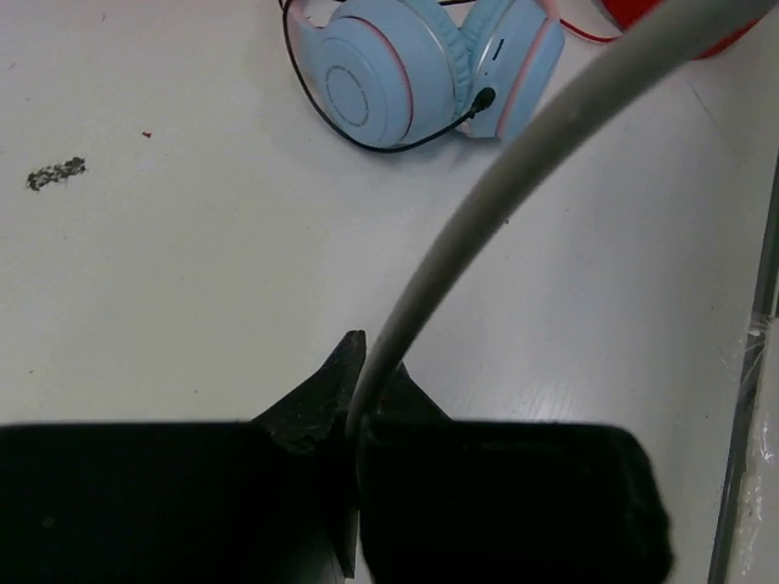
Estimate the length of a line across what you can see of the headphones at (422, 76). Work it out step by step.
Real size: about 14.3 cm
Opposite edges: (297, 76), (550, 76)
Apparent size = 550 - 297 = 253 px
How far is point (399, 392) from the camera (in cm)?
9.7
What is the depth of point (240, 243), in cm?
24.9
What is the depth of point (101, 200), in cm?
24.3
